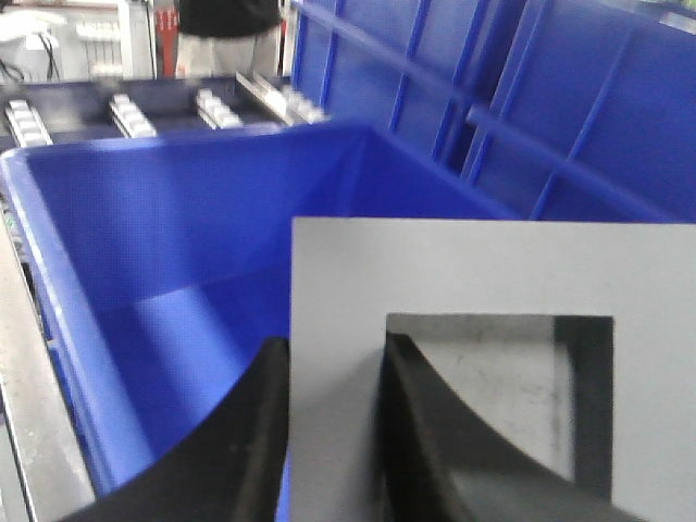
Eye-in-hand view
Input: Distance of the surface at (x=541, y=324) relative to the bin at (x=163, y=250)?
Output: 0.430 m
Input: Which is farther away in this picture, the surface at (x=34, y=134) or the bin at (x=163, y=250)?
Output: The surface at (x=34, y=134)
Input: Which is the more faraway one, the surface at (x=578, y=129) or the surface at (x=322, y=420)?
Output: The surface at (x=578, y=129)
